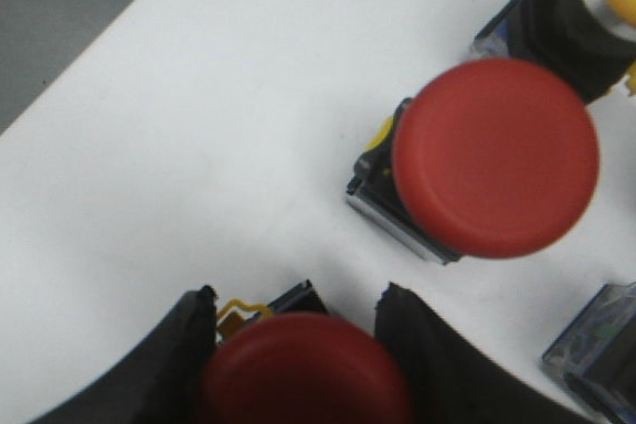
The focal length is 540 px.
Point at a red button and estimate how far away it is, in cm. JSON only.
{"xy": [497, 150], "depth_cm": 10.1}
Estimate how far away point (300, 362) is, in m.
0.097
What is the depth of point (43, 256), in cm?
17.3
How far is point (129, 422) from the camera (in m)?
0.069
